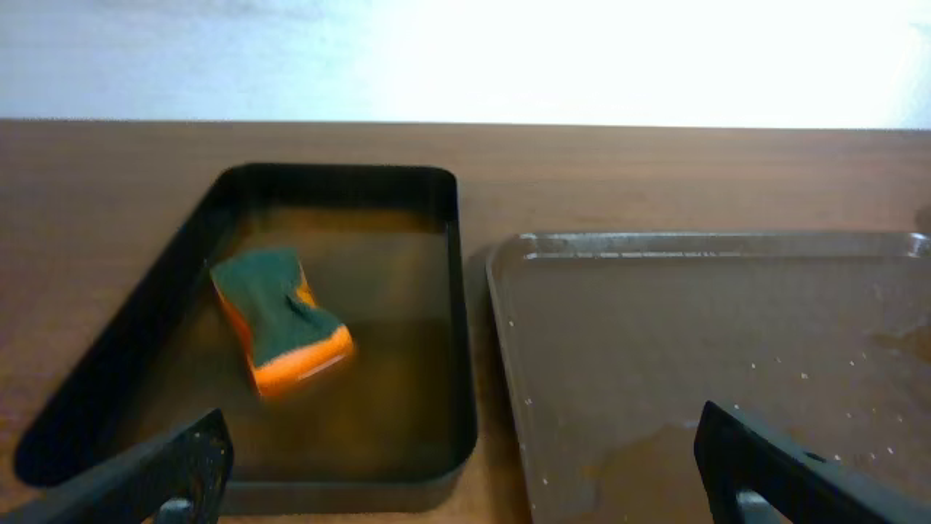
Could you work out how far sideways the hand needs to shift to line up with the sponge at pixel (296, 339)?

9.3 cm to the left

Would the sponge at pixel (296, 339) remain out ahead of the end effector after it moves 9 cm forward? (Y/N)

Y

